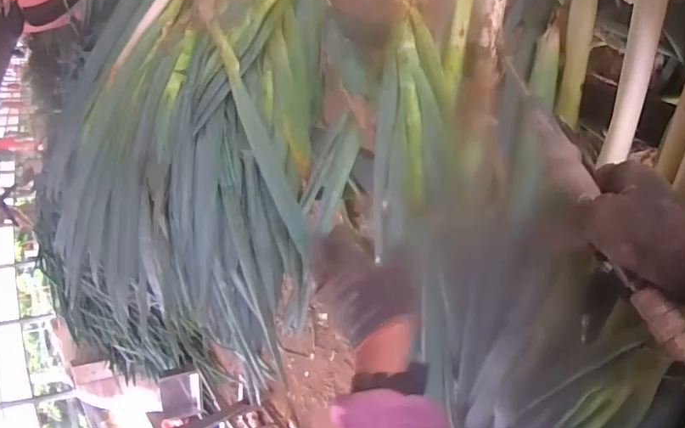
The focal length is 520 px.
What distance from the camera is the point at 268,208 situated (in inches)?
30.43

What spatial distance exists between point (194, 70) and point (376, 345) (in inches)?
18.59

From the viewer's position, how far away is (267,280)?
32.32 inches

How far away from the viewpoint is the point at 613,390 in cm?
32.8

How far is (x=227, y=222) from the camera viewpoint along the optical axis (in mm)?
767

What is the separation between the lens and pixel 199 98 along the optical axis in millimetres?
740

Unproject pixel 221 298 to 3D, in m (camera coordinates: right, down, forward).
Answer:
(-0.205, 0.140, 0.847)

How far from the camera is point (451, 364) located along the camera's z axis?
0.552 meters

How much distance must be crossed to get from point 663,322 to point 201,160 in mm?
668

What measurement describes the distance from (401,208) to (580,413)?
29.7 cm

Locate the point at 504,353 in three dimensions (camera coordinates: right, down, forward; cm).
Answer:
(14.9, 13.8, 47.4)

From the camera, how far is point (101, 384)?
2539 millimetres

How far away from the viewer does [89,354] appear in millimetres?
2439

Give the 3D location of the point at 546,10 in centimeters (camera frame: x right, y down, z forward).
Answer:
(19.1, -19.6, 44.5)

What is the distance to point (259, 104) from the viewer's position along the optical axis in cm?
72.6
